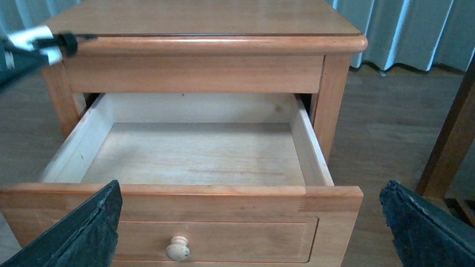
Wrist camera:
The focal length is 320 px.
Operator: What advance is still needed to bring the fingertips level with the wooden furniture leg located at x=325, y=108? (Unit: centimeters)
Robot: Looks like 35.2 cm.
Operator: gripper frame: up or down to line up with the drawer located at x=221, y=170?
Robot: To aim directly at the drawer located at x=221, y=170, the end effector must shift, in its own frame, down.
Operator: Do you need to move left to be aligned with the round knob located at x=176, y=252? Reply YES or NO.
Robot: YES
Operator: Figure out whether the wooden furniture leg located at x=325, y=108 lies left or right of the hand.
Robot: I'm going with right.
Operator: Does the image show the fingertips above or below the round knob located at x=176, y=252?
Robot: The fingertips appear above the round knob located at x=176, y=252 in the image.
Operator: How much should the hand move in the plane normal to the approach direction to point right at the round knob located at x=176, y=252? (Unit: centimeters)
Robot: In gripper coordinates, pointing the fingers straight at the round knob located at x=176, y=252 calls for a shift of 5.4 cm to the left and 21.6 cm down.
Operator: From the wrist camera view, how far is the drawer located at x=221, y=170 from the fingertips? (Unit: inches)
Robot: 15.5 in.
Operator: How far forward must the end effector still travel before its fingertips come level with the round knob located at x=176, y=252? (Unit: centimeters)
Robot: 13.7 cm or so.
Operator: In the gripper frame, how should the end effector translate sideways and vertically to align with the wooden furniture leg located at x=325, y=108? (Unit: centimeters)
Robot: Move 15.2 cm to the right and 16.3 cm down.
